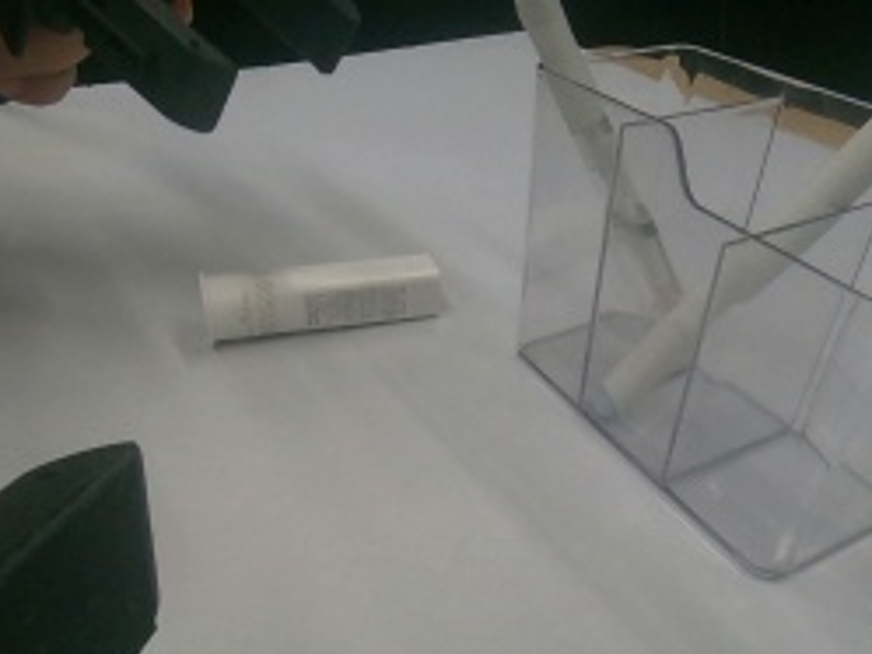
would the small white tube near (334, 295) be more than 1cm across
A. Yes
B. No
A. Yes
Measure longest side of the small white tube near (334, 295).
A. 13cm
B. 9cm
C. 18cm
B. 9cm
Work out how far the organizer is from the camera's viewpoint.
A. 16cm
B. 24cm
A. 16cm
